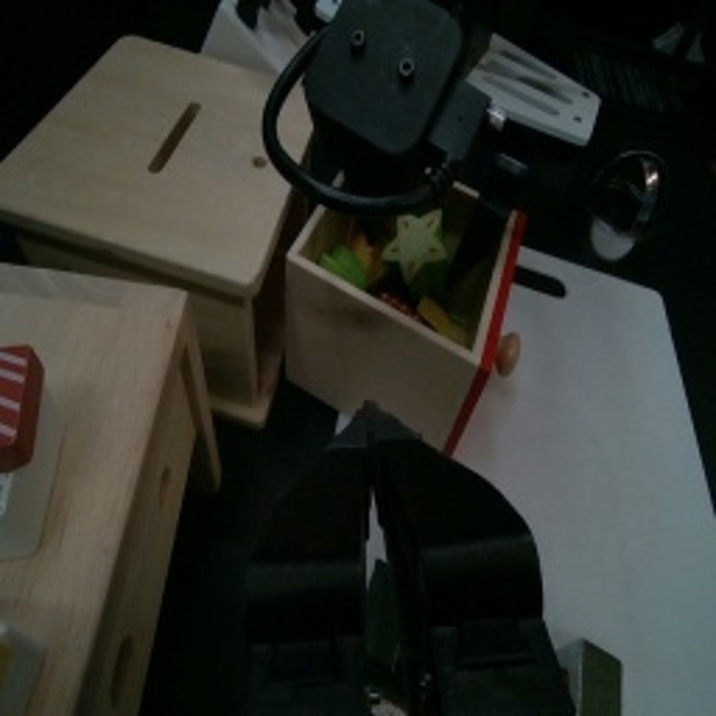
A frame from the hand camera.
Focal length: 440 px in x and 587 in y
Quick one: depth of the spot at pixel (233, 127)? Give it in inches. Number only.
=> 10.9
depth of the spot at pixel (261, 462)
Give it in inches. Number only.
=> 11.2
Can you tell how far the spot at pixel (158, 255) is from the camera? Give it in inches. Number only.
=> 8.8
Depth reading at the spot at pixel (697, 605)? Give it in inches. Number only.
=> 11.1
